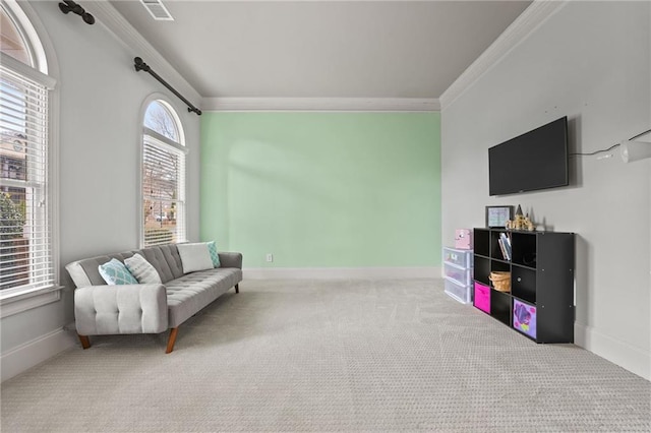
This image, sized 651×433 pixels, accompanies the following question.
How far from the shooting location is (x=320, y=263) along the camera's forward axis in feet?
15.5

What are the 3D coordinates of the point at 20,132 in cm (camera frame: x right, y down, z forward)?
(-214, -59, 197)

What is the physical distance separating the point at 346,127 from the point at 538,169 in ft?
9.55

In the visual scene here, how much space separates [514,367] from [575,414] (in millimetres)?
447

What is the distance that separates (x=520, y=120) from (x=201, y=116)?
452 cm

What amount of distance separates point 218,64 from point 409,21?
2.35 metres

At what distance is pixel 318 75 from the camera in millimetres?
3879

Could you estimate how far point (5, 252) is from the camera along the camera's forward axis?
189 centimetres

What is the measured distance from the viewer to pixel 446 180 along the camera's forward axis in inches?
182

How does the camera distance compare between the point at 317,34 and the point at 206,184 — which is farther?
the point at 206,184

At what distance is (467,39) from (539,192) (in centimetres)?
184

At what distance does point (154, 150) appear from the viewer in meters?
3.60

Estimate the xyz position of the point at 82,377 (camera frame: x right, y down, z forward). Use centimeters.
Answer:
(-158, 105, 182)

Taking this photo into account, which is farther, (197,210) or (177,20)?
(197,210)

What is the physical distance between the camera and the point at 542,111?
103 inches

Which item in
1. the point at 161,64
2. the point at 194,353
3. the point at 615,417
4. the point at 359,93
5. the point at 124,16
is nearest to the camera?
the point at 615,417

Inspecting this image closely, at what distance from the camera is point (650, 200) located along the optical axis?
176 centimetres

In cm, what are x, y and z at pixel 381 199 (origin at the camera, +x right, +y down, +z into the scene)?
(96, -29, 477)

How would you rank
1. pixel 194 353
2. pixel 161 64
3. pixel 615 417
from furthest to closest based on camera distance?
pixel 161 64, pixel 194 353, pixel 615 417

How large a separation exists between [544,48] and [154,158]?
14.4 ft

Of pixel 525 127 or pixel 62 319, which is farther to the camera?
pixel 525 127

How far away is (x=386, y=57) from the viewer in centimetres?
343

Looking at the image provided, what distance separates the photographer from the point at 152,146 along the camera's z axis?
3555 millimetres
